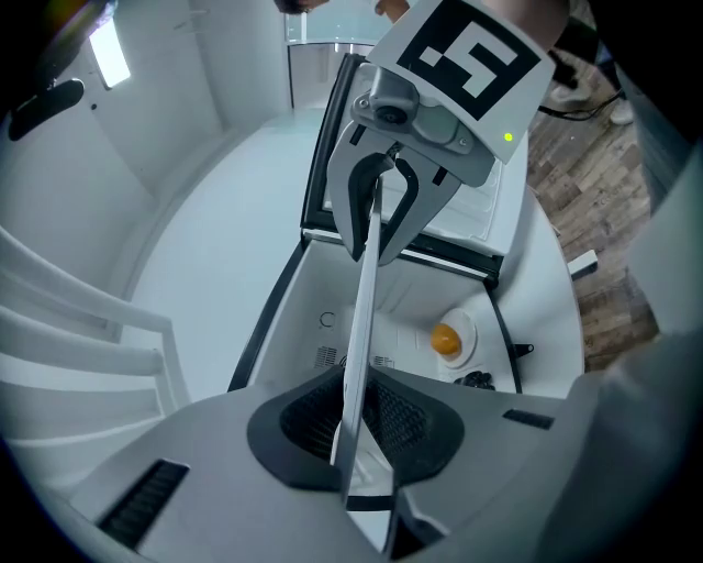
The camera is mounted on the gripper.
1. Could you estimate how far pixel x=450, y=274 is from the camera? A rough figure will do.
about 34 centimetres
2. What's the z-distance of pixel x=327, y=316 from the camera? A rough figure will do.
about 46 centimetres
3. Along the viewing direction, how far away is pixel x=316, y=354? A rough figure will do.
about 39 centimetres
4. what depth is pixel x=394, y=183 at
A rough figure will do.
about 28 centimetres
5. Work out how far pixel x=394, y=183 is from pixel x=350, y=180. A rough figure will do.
about 22 centimetres
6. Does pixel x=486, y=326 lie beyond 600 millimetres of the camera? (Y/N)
N
